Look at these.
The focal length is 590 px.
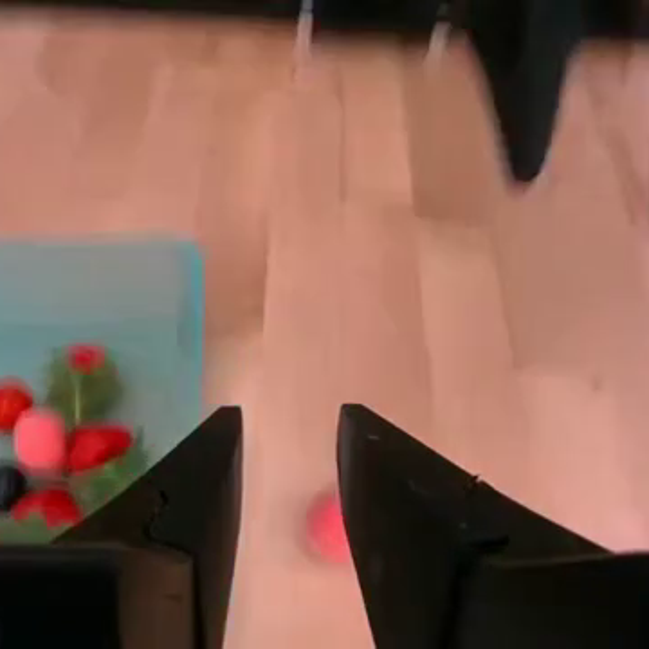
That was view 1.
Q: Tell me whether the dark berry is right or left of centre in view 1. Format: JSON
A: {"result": "left"}
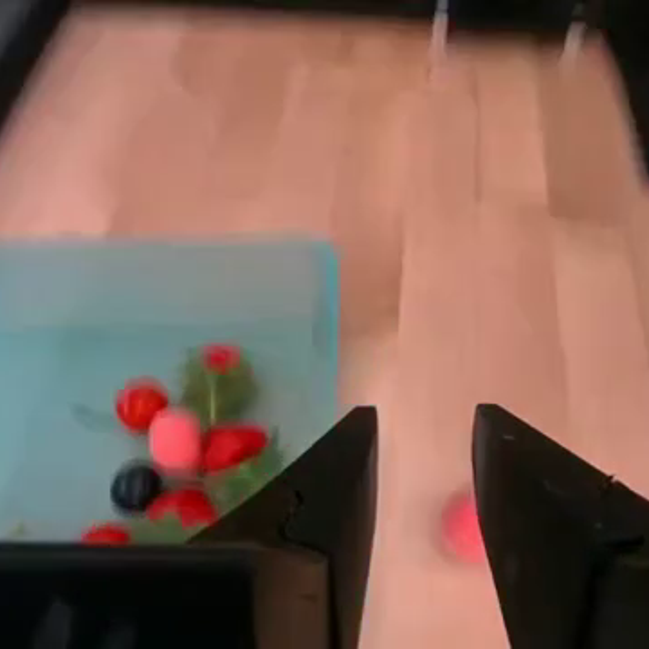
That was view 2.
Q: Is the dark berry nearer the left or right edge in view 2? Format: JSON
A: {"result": "left"}
